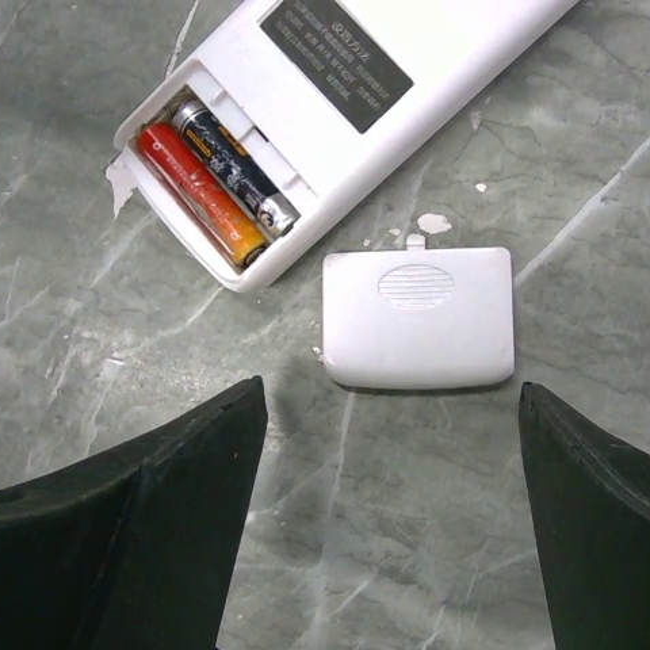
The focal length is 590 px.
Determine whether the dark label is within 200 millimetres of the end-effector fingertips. yes
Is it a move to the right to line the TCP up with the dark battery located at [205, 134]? no
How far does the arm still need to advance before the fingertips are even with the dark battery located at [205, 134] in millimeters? Around 49 millimetres forward.
